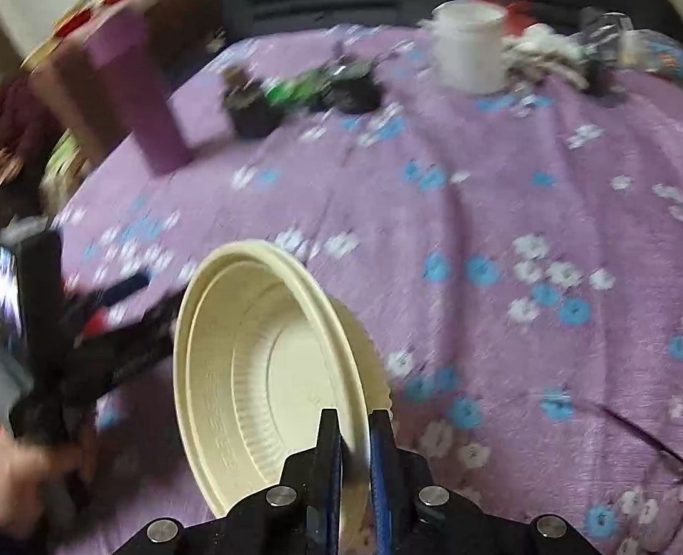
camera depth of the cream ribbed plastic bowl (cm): 19.5
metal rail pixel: can't see any metal rail
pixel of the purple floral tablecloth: (x=542, y=239)
